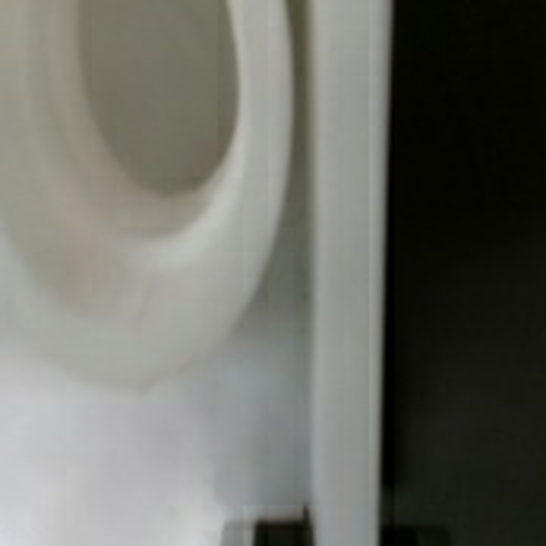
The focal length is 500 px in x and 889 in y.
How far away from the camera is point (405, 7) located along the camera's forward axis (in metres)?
0.07

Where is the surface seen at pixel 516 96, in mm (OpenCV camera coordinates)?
(38, -16, 77)

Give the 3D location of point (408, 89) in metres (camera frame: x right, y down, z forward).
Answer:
(0.021, -0.016, 0.077)

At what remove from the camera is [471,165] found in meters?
0.08

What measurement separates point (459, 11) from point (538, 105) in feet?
0.05

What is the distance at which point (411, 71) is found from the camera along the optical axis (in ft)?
0.25

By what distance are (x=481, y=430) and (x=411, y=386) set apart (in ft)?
0.05

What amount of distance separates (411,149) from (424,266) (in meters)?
0.01

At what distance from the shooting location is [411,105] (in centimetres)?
7.7

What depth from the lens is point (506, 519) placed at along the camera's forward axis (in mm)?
93

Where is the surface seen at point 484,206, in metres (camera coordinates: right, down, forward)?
(0.035, -0.006, 0.081)

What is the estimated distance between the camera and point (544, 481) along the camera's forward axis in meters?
0.09

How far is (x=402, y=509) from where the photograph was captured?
0.302ft

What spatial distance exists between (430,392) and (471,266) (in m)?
0.01

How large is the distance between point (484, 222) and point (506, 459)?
0.03 meters

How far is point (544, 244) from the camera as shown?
0.269 feet

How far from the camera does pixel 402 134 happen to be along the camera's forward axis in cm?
7.8

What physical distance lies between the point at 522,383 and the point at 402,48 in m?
0.04
